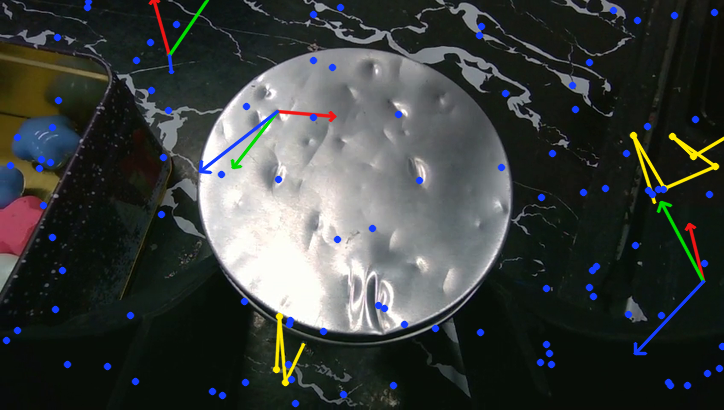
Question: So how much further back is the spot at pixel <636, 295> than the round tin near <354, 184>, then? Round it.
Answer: Roughly 0.08 meters

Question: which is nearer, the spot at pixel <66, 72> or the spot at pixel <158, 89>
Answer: The spot at pixel <66, 72>

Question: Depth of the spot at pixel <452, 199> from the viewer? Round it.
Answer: Roughly 0.09 meters

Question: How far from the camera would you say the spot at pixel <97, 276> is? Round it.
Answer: Roughly 0.12 meters

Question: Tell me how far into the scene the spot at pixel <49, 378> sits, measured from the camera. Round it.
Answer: Roughly 0.03 meters

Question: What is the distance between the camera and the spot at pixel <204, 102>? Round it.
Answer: Roughly 0.18 meters

